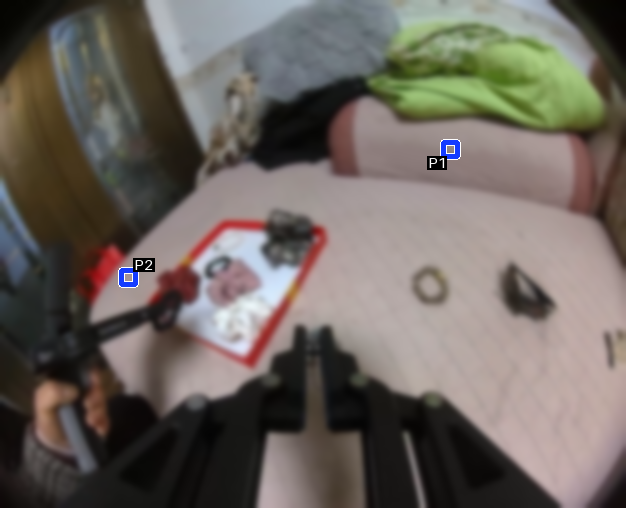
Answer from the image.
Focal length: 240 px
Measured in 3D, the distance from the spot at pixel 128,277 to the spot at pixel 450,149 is 36.1 inches.
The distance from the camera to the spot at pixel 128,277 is 21.6 inches.
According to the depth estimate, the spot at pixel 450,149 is 17.7 inches from the camera.
